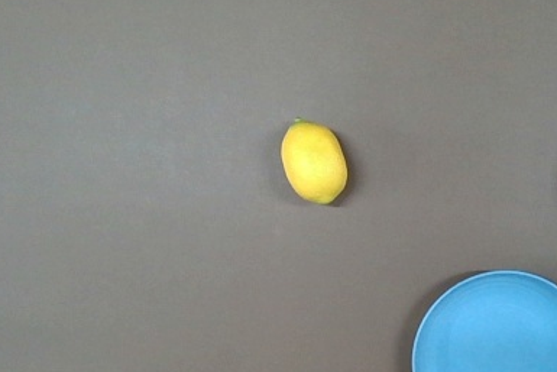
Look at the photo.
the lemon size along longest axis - 0.087 meters
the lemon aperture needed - 0.060 meters
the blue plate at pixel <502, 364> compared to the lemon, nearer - The lemon
